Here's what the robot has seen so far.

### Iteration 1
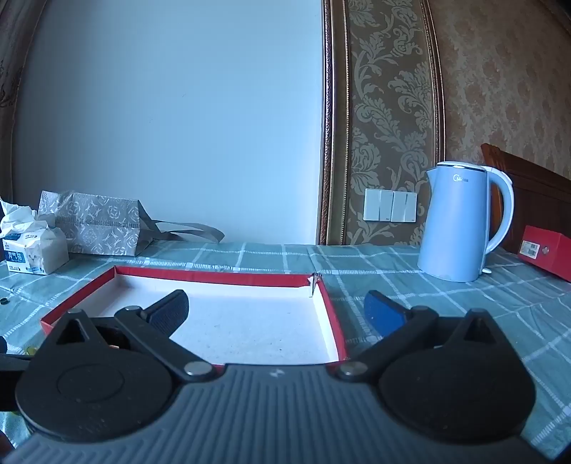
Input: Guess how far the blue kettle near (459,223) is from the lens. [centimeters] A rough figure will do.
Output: The camera's distance to the blue kettle near (459,223) comes out to 43 centimeters.

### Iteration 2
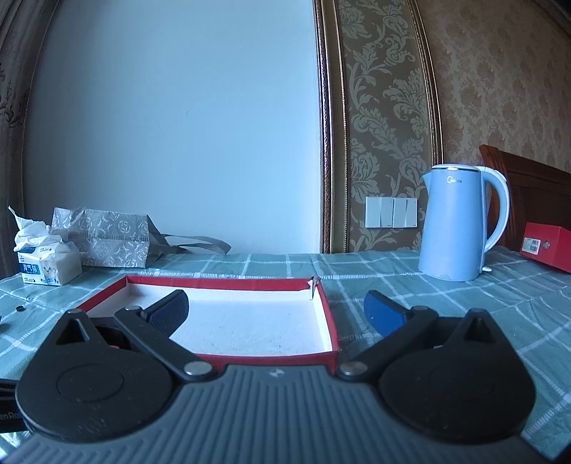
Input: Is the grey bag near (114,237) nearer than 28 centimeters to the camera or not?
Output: no

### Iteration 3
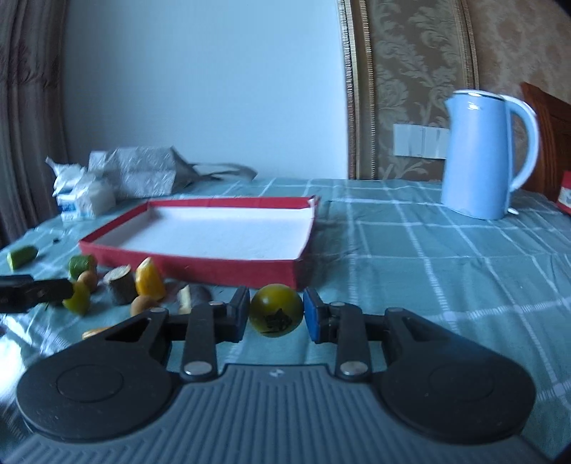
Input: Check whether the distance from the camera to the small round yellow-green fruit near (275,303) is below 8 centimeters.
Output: no
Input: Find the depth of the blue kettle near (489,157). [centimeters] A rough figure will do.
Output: The range from the camera to the blue kettle near (489,157) is 35 centimeters.
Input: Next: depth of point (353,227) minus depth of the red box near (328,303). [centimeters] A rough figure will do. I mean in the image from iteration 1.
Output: The extra depth of point (353,227) over the red box near (328,303) is 43 centimeters.

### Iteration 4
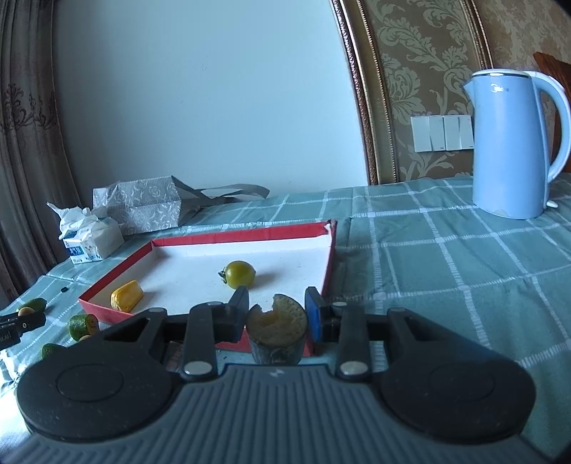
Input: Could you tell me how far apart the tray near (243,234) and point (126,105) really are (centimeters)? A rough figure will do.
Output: The segment joining the tray near (243,234) and point (126,105) has a length of 82 centimeters.
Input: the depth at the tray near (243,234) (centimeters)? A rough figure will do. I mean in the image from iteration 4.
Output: Relative to the camera, the tray near (243,234) sits at a depth of 39 centimeters.
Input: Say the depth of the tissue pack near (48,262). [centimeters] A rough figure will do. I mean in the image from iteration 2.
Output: Relative to the camera, the tissue pack near (48,262) sits at a depth of 38 centimeters.

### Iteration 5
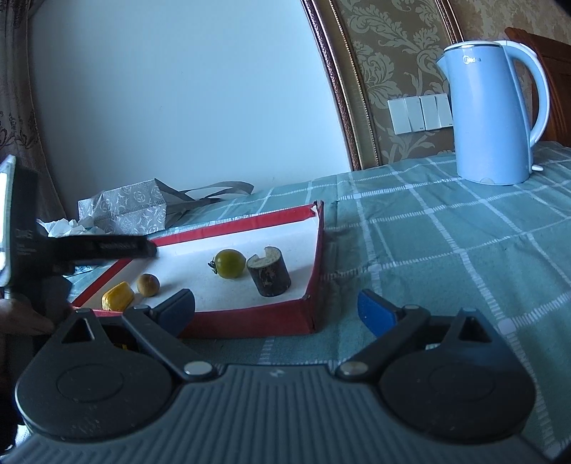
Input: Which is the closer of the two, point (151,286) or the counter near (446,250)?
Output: Of point (151,286) and the counter near (446,250), the one in front from the camera's view is the counter near (446,250).
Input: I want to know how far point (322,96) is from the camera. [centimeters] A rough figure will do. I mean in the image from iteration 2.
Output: The image puts point (322,96) at a depth of 68 centimeters.

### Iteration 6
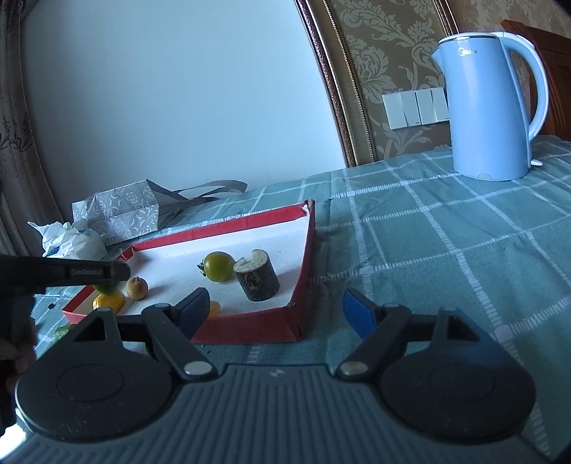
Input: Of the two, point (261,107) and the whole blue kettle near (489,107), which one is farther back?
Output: Between the whole blue kettle near (489,107) and point (261,107), the one that lies farther from the camera is point (261,107).
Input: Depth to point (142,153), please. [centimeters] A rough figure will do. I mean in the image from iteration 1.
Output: The camera sees point (142,153) at a depth of 75 centimeters.
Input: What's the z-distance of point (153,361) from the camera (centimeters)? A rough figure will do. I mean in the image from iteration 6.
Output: From where the picture was taken, point (153,361) is about 6 centimeters away.
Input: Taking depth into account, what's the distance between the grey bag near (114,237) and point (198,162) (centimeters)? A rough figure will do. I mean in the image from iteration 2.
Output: distance from the grey bag near (114,237) to point (198,162) is roughly 38 centimeters
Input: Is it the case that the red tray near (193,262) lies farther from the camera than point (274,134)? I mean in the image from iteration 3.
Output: no
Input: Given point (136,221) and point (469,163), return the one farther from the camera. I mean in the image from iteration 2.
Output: Between point (136,221) and point (469,163), the greater distance from the camera belongs to point (469,163).
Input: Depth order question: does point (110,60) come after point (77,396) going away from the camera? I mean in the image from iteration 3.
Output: yes
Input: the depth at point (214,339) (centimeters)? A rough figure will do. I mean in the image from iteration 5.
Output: Looking through the camera, point (214,339) is about 21 centimeters away.
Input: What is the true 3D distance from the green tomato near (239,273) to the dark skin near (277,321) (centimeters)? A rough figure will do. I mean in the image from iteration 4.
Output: Measured in 3D, the distance from the green tomato near (239,273) to the dark skin near (277,321) is 18 centimeters.
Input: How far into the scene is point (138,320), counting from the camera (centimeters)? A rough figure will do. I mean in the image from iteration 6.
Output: Point (138,320) sits 8 centimeters from the camera.
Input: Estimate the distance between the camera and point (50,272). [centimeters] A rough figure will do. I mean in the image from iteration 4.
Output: The distance between the lens and point (50,272) is 49 centimeters.
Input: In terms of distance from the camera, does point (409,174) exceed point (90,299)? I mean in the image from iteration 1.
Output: yes
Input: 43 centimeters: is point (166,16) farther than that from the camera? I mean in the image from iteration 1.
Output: yes
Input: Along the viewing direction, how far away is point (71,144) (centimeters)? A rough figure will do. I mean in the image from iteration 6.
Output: From the lens, point (71,144) is about 84 centimeters away.
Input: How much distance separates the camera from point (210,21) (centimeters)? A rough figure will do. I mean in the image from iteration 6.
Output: Relative to the camera, point (210,21) sits at a depth of 60 centimeters.
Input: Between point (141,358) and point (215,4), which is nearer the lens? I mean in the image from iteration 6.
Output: Between point (141,358) and point (215,4), the nearer to the camera turns out to be point (141,358).
